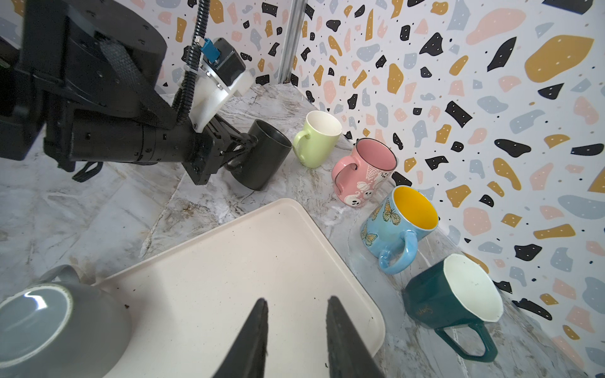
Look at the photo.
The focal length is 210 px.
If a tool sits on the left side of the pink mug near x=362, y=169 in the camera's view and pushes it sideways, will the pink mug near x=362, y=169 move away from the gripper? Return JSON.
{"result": "yes"}
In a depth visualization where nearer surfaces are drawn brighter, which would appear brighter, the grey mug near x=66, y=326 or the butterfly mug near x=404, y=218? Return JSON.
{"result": "the grey mug"}
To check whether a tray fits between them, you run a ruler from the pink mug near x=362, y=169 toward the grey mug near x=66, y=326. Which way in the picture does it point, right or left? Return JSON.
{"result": "left"}
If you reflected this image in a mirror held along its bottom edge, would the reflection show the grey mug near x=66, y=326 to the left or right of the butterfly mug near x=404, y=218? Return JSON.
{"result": "left"}
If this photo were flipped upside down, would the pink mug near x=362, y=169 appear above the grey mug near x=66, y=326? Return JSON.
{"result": "no"}
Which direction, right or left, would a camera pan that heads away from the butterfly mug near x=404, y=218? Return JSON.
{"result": "left"}
